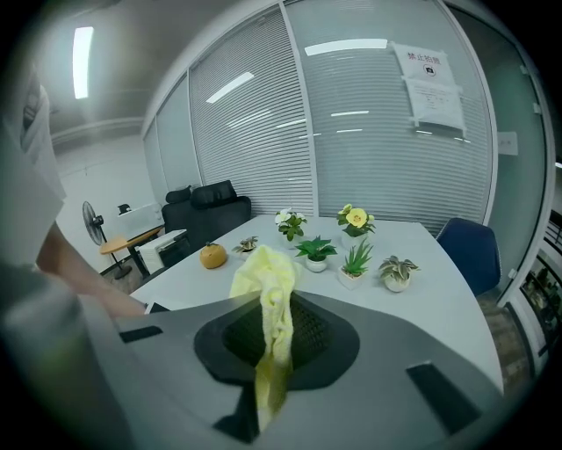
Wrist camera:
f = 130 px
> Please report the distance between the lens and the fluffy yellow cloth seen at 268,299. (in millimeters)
Approximately 91 mm
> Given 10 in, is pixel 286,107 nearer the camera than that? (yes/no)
No
